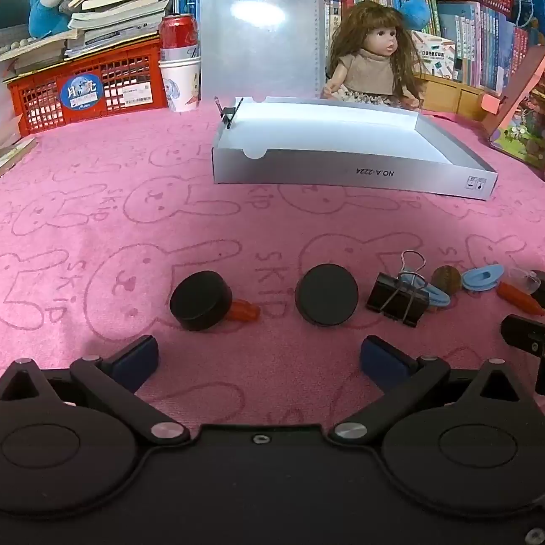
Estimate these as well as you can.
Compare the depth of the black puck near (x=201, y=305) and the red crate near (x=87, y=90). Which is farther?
the red crate

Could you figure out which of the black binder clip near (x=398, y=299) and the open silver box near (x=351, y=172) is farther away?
the open silver box

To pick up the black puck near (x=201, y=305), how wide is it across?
3.2 cm

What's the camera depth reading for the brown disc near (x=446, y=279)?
17.3 cm

